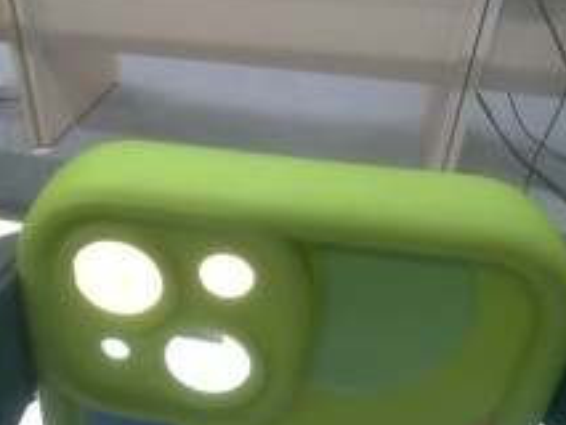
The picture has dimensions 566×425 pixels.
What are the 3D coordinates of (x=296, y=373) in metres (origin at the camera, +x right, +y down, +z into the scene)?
(0.002, 0.023, 0.082)

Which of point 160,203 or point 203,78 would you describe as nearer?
point 160,203

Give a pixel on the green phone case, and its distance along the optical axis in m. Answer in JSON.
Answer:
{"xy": [293, 341], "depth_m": 0.079}

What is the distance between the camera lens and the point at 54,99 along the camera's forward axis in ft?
5.660

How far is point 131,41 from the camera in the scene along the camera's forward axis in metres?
1.537

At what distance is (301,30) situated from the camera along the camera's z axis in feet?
4.876

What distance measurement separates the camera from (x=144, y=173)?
7.5cm

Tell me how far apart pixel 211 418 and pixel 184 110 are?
2007 millimetres

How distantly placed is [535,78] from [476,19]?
0.208m

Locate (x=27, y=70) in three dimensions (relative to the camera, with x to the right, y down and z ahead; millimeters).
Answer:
(-737, -411, 1596)

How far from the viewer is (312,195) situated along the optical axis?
0.074 m

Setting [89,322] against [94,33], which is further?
[94,33]

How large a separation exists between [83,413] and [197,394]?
20mm

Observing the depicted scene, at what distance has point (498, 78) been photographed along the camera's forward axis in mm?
1484

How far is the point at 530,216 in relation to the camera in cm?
7.8

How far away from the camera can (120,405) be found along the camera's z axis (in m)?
0.084

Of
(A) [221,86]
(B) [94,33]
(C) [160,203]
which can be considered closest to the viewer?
(C) [160,203]

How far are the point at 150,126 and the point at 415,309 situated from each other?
191.2 centimetres
